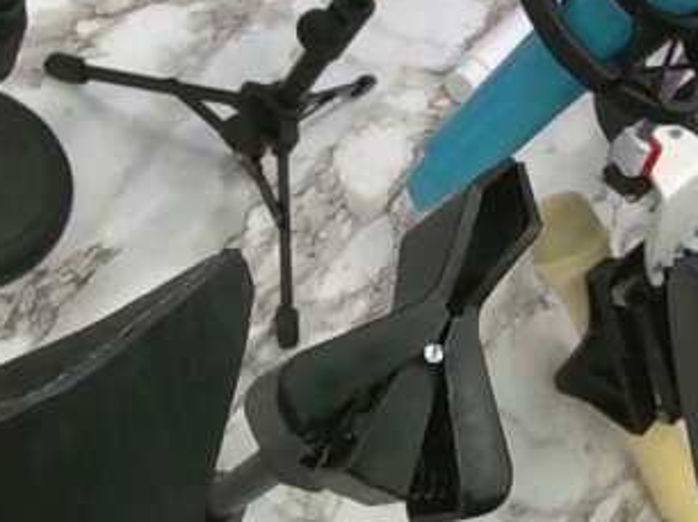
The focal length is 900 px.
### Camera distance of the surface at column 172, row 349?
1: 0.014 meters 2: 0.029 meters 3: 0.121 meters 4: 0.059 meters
3

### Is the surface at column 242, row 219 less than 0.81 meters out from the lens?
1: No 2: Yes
2

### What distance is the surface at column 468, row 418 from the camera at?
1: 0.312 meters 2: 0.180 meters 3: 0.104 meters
2

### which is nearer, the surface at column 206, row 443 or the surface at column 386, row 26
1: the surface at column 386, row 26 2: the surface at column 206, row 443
2

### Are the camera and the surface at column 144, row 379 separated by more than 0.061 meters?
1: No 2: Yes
2

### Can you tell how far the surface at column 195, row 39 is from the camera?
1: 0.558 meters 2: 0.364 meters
1

